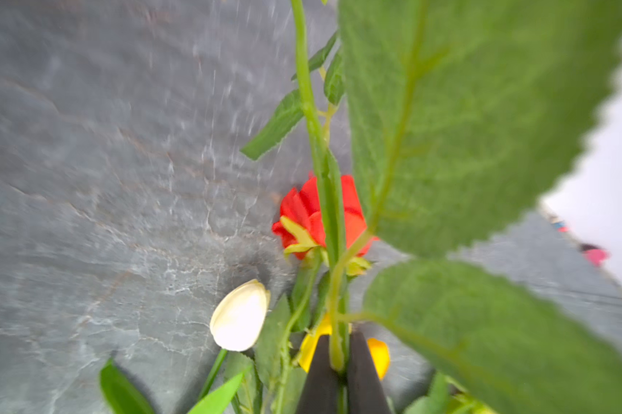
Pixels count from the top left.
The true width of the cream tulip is 0.03 metres.
